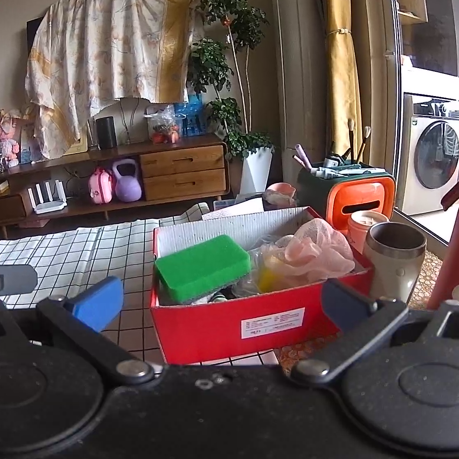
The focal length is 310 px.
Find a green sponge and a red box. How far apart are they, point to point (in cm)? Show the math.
Green sponge: at (197, 270), depth ≈ 34.7 cm
Red box: at (208, 331), depth ≈ 32.5 cm
Difference across the image ≈ 6.9 cm
Depth difference = 34.7 - 32.5 = 2.2 cm
Distance = √(difference across the image² + depth difference²) = √(6.9² + 2.2²) = 7.2 cm
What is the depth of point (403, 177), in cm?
162.4
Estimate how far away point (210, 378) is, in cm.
5.9
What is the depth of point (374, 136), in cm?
153.3
